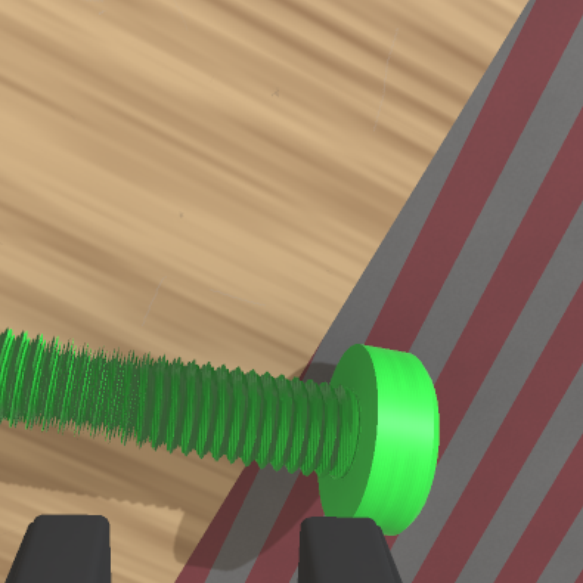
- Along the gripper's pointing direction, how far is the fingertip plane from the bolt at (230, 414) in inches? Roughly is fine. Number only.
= 2
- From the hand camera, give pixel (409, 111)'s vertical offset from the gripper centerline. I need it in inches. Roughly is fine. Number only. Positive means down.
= -2
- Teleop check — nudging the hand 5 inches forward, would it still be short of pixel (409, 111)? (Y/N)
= N.
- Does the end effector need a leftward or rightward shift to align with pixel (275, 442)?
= right
